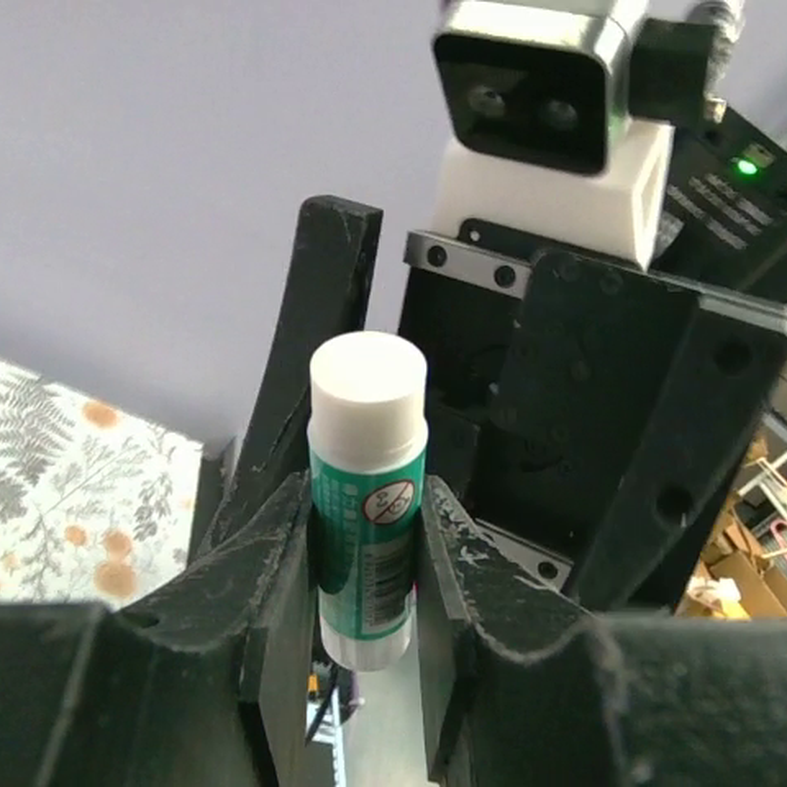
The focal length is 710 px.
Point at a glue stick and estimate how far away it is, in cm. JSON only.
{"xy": [369, 433], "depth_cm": 10.5}
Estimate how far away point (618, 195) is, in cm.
16.8
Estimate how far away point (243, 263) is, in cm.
76.3
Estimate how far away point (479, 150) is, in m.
0.181
